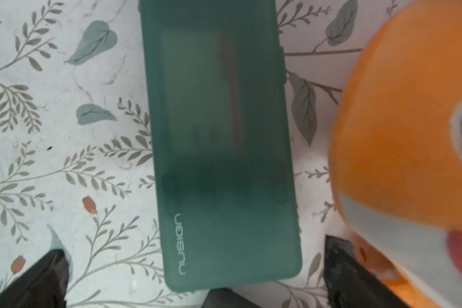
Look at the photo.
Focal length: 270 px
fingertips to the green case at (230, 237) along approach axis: 3.1 cm
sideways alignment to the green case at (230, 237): 1.6 cm right
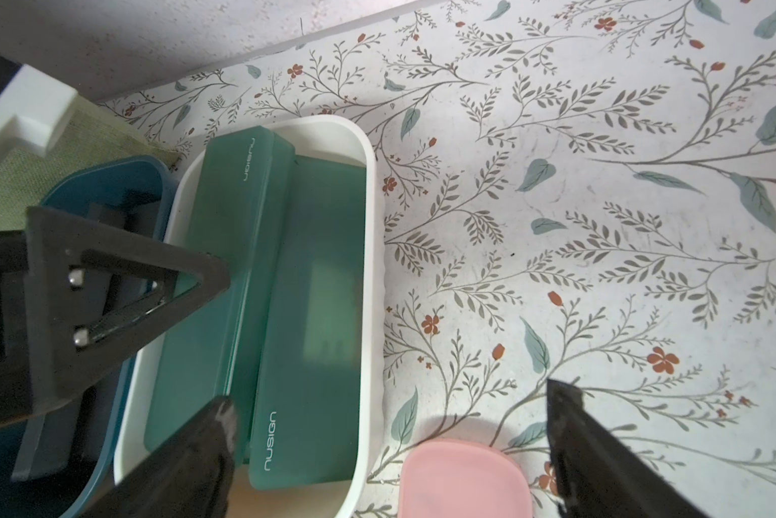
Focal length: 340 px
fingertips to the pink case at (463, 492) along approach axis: 5.0 cm
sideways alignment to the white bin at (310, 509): 4.6 cm left
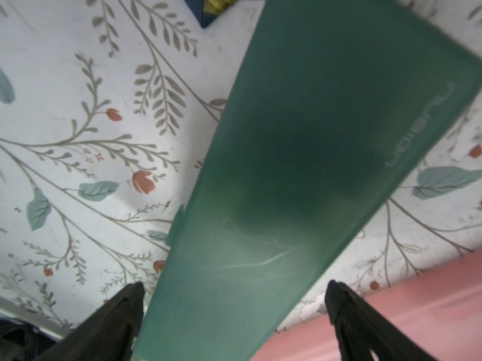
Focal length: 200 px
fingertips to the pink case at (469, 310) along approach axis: 0.5 cm
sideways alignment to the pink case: 12.3 cm right
